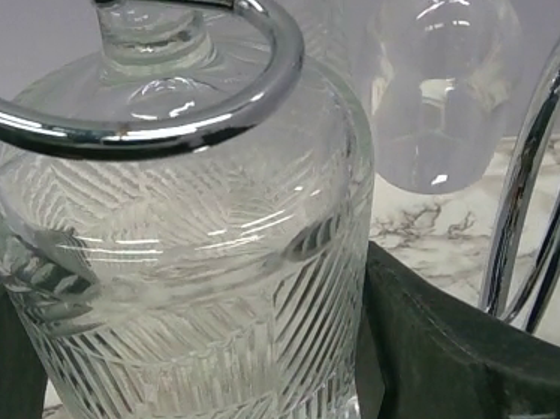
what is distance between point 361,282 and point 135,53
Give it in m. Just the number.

0.065

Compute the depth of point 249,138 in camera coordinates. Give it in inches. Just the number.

3.9

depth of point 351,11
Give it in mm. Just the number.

461

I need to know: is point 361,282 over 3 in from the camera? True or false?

True.

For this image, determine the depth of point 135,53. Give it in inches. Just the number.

3.8

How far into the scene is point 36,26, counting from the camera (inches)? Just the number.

18.0

